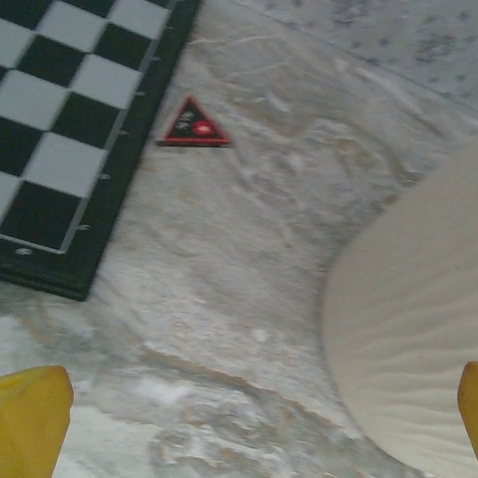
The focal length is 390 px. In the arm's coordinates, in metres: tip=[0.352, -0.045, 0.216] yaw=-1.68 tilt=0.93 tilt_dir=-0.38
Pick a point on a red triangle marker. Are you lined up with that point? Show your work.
Red triangle marker: at (193, 124)
Going straight down, the gripper lands at: (164, 408)
Gap right in the picture ~ 0.000 m
Gap up in the picture ~ 0.232 m
Picture right, in the arm's axes = (cos(yaw), sin(yaw)) = (cos(-1.68), sin(-1.68)) = (-0.109, -0.994)
Picture up, in the arm's axes = (-sin(yaw), cos(yaw)) = (0.994, -0.109)
Move = gap right * picture right + gap up * picture up = 0.000 * (-0.109, -0.994) + 0.232 * (0.994, -0.109) = (0.231, -0.025) m
Goal = tip + move = (0.352, -0.045) + (0.231, -0.025) = (0.583, -0.070) m
Length of the move = sqrt(0.231**2 + (-0.025)**2) = 0.232 m
Lined up (within 0.02 m)? 0.232 >= 0.02, so no
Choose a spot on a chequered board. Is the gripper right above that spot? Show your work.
Chequered board: at (24, 129)
Going straight down, the gripper lands at: (164, 408)
Gap right in the picture ~ -0.117 m
Gap up in the picture ~ 0.169 m
Picture right, in the arm's axes = (cos(yaw), sin(yaw)) = (cos(-1.68), sin(-1.68)) = (-0.109, -0.994)
Picture up, in the arm's axes = (-sin(yaw), cos(yaw)) = (0.994, -0.109)
Move = gap right * picture right + gap up * picture up = -0.117 * (-0.109, -0.994) + 0.169 * (0.994, -0.109) = (0.181, 0.098) m
Goal = tip + move = (0.352, -0.045) + (0.181, 0.098) = (0.533, 0.053) m
Length of the move = sqrt(0.181**2 + 0.098**2) = 0.206 m
Lined up (within 0.02 m)? 0.206 >= 0.02, so no
